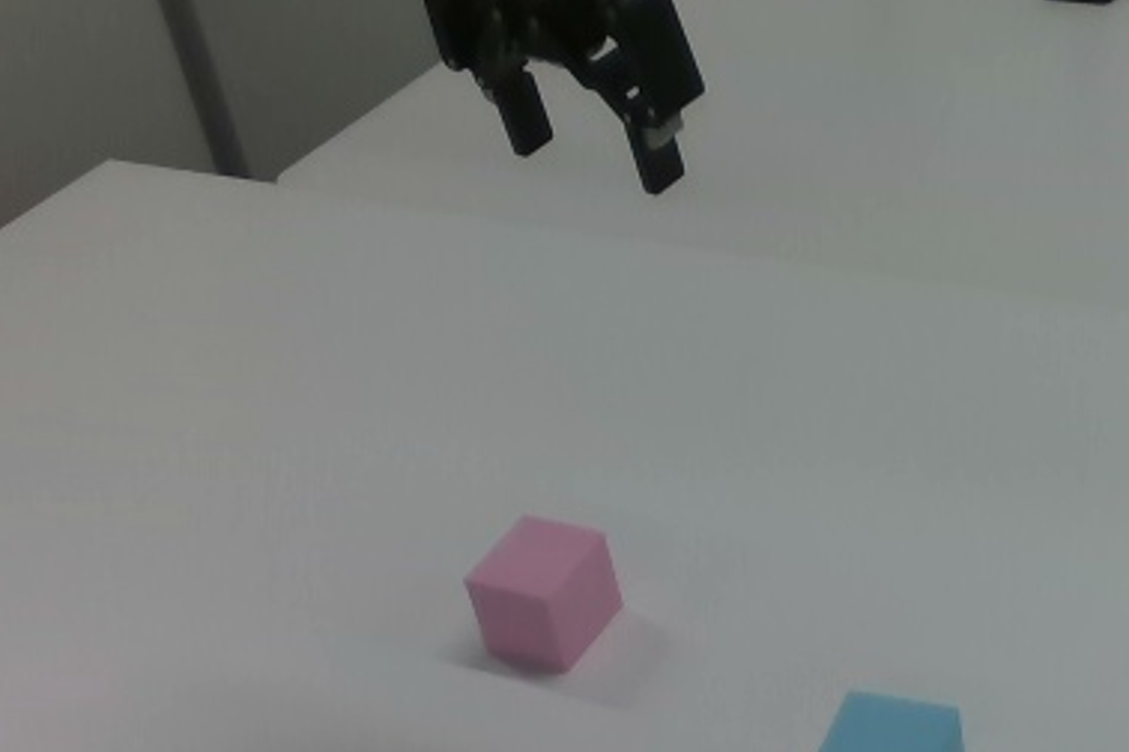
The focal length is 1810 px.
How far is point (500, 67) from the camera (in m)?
0.845
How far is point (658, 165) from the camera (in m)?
0.817
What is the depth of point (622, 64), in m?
0.798
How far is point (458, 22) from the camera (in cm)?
85.1
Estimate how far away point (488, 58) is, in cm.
83.5
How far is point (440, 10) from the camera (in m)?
0.846
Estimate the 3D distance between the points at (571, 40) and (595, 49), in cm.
1.7
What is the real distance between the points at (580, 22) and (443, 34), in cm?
10.6
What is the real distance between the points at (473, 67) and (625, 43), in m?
0.130
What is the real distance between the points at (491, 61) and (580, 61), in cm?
6.6
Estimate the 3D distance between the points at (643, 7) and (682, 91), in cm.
4.2
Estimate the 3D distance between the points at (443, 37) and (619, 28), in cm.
13.4
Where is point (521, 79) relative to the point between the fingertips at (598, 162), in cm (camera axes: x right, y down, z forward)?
-3.8, -4.1, 0.8
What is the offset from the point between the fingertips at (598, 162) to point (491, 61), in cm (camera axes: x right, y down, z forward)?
-4.6, -4.4, -2.6
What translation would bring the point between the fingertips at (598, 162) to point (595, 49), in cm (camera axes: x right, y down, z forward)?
0.5, -4.4, -5.5
